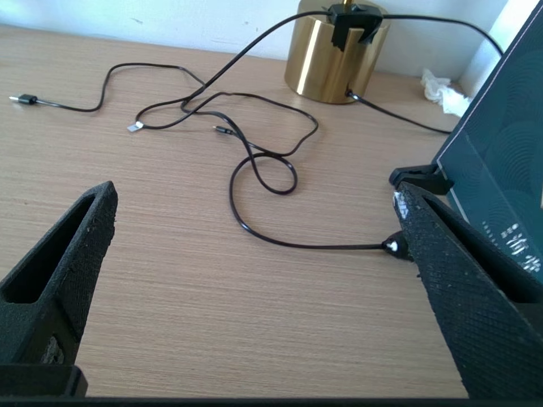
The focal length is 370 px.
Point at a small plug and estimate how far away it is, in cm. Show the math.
Pixel: (26, 99)
Endpoints: (10, 96), (37, 101)
Size in pixels = sqrt((37 - 10)**2 + (101 - 96)**2) = 27 px
True size ~ 3.5 cm
Distance from the camera = focal length * true size / size in pixels = 370 * 3.5 / 27 = 48.0 cm
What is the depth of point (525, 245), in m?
0.31
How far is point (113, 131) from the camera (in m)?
0.43
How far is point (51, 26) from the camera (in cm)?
57.5
